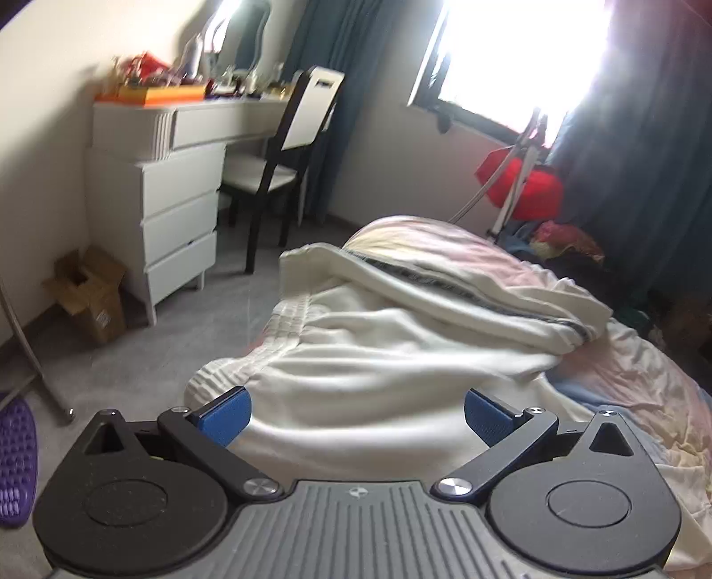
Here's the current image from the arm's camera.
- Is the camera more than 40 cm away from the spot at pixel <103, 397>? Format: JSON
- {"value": true}
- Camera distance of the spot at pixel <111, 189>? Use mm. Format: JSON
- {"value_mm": 769}
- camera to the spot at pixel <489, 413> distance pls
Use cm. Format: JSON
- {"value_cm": 11.0}
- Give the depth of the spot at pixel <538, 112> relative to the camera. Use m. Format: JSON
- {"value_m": 0.920}
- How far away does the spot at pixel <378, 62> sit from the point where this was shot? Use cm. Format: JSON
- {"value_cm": 147.5}
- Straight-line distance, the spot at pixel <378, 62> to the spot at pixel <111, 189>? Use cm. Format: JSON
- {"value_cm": 150.0}
